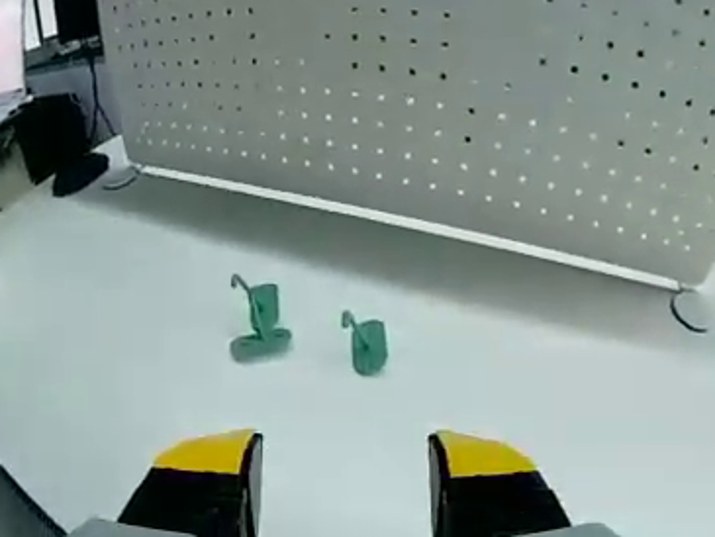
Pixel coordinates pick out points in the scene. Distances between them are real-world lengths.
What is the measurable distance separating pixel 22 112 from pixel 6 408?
0.572m

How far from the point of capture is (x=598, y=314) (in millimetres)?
312

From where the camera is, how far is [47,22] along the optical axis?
3324 millimetres

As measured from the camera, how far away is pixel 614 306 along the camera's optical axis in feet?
1.042

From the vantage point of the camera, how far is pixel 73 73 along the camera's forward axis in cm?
195.7

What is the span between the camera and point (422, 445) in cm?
23.3

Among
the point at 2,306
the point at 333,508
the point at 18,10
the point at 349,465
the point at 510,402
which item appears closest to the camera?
the point at 333,508

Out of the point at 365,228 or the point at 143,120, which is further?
the point at 143,120

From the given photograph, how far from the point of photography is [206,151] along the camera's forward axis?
44.5cm

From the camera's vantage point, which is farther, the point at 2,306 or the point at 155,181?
the point at 155,181

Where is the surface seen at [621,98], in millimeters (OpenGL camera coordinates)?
(208, 127, -256)

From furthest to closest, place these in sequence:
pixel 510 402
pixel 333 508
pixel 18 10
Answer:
pixel 18 10 → pixel 510 402 → pixel 333 508

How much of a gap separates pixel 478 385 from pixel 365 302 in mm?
111

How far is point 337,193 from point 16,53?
2.151 feet

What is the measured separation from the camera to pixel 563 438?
22.9 centimetres

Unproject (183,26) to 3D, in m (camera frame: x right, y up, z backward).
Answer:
(-0.181, 0.250, -0.351)

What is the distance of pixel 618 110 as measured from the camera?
10.32 inches

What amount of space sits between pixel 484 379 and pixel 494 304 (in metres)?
0.076

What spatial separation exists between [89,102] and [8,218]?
2.255 m

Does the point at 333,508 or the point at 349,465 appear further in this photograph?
the point at 349,465

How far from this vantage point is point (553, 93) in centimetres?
27.7

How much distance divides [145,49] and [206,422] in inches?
15.94

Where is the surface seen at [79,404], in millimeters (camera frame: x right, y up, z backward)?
(-198, -102, -238)
